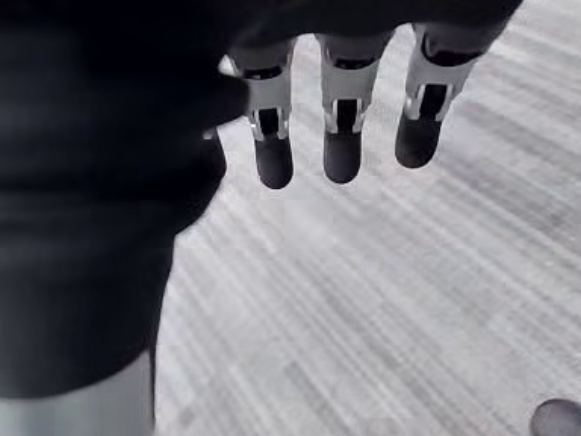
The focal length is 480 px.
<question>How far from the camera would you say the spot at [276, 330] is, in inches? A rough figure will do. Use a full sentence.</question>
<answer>The spot at [276, 330] lies at roughly 26 in from the camera.</answer>
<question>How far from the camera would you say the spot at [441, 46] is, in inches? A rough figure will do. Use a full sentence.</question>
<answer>The spot at [441, 46] lies at roughly 5 in from the camera.</answer>
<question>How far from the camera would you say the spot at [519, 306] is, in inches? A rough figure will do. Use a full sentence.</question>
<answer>The spot at [519, 306] lies at roughly 22 in from the camera.</answer>
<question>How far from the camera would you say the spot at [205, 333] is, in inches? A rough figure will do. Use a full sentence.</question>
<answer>The spot at [205, 333] lies at roughly 28 in from the camera.</answer>
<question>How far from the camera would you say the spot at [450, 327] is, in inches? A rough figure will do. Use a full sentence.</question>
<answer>The spot at [450, 327] lies at roughly 22 in from the camera.</answer>
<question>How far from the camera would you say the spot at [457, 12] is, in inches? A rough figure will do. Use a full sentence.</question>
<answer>The spot at [457, 12] lies at roughly 4 in from the camera.</answer>
